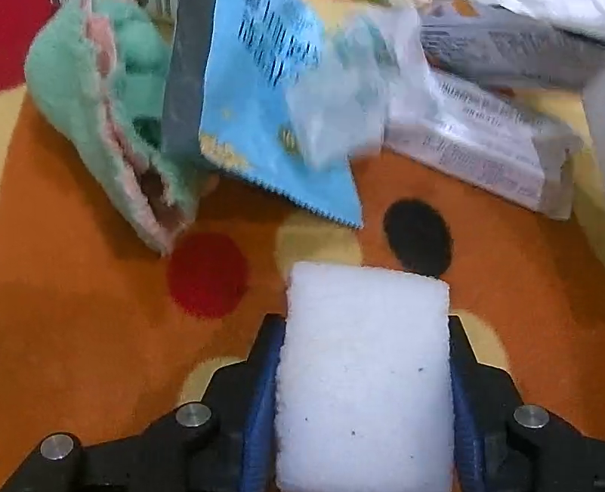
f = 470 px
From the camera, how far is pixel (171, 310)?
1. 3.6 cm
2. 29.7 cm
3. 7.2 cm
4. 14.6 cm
4.

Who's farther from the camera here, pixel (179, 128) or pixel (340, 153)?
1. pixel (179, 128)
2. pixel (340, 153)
2.

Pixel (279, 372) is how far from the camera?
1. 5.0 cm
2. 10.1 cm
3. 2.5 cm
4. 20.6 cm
2.

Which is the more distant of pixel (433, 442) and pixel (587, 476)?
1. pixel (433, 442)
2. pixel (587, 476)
1.

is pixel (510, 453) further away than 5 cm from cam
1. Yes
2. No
1.

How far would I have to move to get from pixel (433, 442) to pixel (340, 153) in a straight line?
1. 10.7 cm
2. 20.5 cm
1.

